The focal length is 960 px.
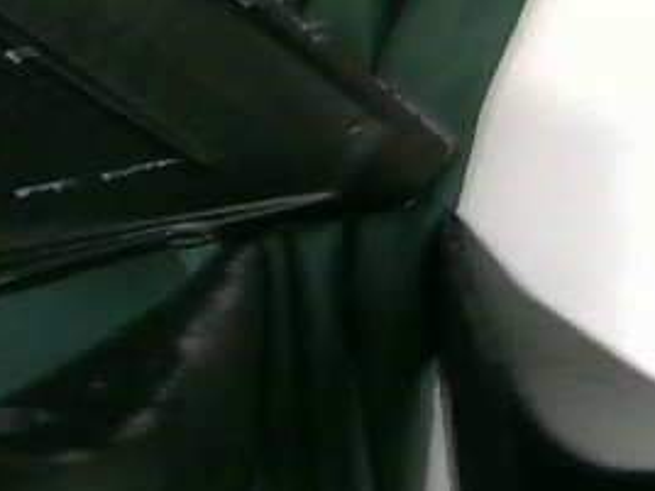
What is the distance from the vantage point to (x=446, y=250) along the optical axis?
13.1 cm

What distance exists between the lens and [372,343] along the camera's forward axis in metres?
0.153

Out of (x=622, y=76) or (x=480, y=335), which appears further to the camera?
(x=622, y=76)

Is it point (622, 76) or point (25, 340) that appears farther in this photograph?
point (25, 340)

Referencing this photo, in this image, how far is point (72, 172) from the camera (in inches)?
4.54

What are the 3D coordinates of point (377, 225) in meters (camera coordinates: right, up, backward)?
(0.008, 0.003, -0.148)

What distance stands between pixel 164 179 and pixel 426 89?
44 mm

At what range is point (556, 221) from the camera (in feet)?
0.483

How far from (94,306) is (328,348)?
0.044 meters

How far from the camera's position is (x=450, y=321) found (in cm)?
10.5

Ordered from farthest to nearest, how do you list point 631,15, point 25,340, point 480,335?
point 25,340 → point 631,15 → point 480,335

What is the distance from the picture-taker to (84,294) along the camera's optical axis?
0.171 metres

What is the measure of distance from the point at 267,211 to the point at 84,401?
2.01 inches

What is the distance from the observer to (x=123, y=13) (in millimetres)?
109

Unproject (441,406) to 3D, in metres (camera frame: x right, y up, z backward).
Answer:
(0.012, -0.017, -0.103)

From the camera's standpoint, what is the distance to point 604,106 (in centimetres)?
14.2

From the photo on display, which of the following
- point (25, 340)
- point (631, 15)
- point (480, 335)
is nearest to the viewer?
point (480, 335)

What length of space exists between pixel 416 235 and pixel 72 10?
0.064 m

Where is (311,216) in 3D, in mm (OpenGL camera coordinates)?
(-2, 4, -135)

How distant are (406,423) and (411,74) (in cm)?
5.6

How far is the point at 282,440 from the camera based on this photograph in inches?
6.34

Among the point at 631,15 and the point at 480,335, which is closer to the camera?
the point at 480,335
